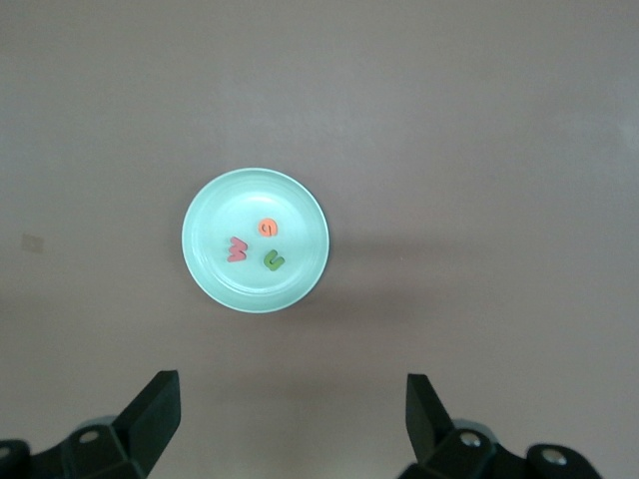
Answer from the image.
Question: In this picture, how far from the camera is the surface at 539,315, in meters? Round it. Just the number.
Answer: 0.56

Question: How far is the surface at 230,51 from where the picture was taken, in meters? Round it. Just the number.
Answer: 0.51

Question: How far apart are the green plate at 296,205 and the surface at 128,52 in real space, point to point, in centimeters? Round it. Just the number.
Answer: 30

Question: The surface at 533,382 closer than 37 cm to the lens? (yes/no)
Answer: no

